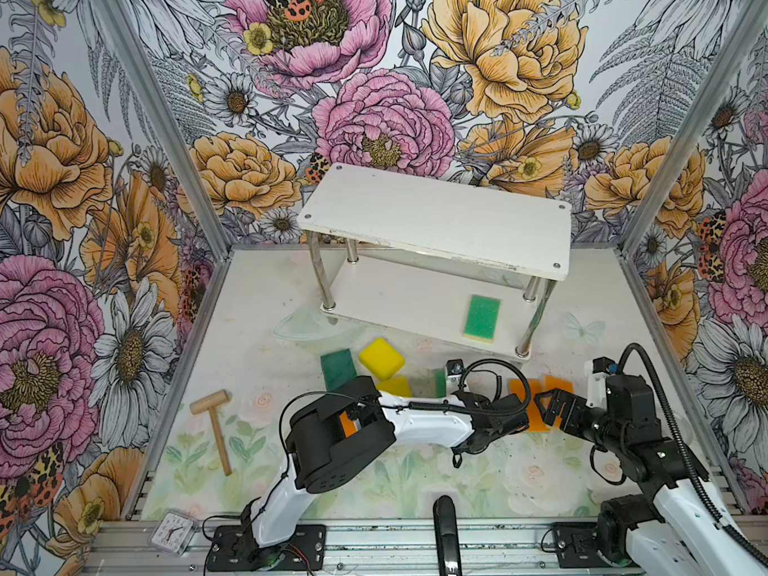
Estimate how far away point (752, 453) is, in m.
0.83
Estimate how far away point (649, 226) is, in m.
1.20
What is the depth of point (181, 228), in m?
1.08
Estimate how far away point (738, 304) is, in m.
0.87
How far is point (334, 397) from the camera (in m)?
0.53
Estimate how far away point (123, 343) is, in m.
0.85
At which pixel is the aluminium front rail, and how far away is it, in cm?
(249, 567), 66.2 cm
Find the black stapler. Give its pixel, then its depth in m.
(444, 509), 0.764 m
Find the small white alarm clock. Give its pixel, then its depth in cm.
(174, 532), 75.4 cm
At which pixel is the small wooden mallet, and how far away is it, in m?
(200, 404), 0.910 m
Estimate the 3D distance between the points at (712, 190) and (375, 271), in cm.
80.7
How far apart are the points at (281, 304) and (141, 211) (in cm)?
37.9
